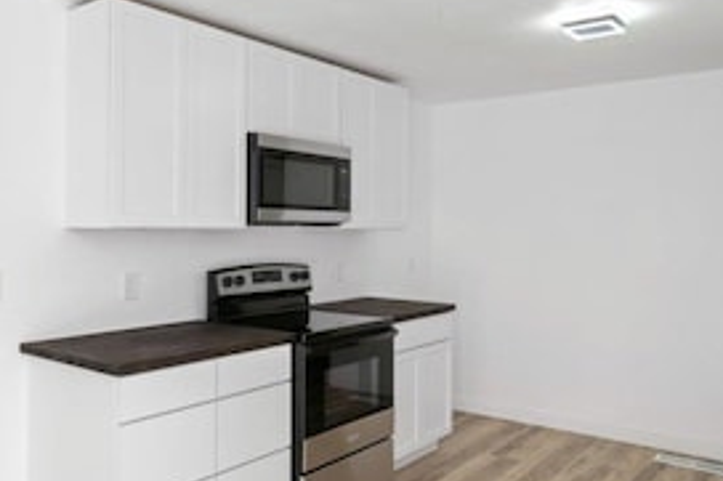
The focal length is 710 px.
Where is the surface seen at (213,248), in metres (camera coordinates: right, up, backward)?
(-0.80, -0.04, -3.67)

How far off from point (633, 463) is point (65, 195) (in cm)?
351

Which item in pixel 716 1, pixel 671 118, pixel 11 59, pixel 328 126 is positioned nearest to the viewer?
pixel 11 59

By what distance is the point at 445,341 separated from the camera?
4.47 meters

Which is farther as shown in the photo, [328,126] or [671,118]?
[671,118]

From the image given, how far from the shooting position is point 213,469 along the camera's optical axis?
275 centimetres

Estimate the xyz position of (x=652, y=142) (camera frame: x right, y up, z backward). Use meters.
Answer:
(1.76, 0.62, -4.66)

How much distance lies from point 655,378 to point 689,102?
1703mm

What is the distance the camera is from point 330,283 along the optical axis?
4561mm

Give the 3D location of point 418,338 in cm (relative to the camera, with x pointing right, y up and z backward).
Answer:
(30, -57, -418)

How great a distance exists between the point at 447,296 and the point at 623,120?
1716 millimetres

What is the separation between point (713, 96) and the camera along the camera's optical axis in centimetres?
446

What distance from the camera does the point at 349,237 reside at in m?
4.71

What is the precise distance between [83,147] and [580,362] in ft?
11.7

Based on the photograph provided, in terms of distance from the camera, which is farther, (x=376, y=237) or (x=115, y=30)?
(x=376, y=237)

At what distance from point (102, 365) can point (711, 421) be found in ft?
12.1

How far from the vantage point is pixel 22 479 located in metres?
2.71

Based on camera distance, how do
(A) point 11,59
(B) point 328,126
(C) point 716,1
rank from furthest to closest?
(B) point 328,126
(C) point 716,1
(A) point 11,59

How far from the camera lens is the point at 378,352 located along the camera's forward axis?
12.1 ft

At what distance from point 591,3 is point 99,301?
246cm

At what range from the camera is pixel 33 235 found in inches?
107

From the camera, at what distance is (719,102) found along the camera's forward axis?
14.6 feet

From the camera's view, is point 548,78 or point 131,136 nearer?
point 131,136
